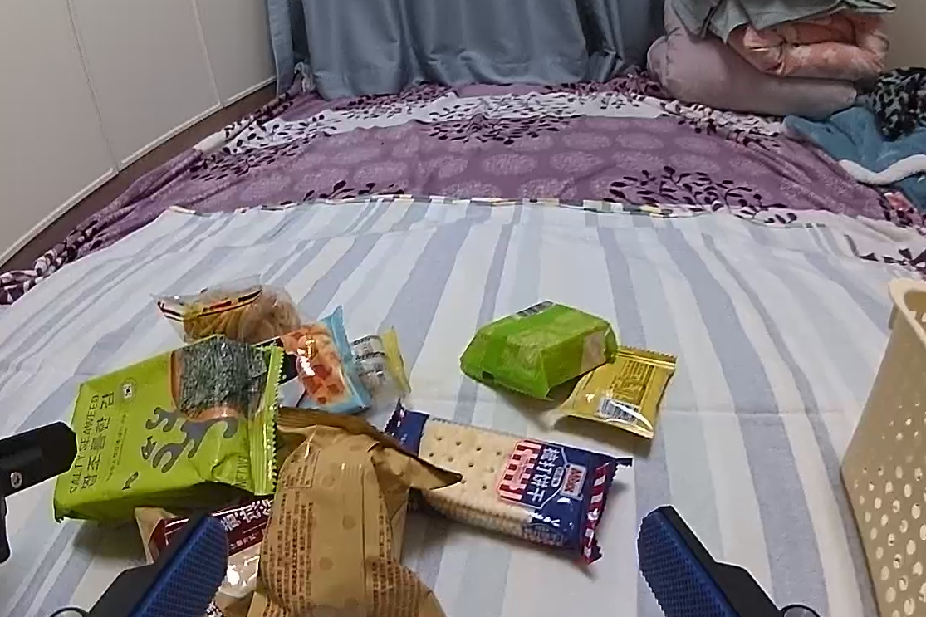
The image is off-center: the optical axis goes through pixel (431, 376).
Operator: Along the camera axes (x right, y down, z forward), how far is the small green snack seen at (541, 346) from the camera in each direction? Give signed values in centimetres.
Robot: (5.8, -1.1, 26.3)
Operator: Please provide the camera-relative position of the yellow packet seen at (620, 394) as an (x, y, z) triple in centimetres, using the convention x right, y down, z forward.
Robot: (10.0, 1.5, 25.9)
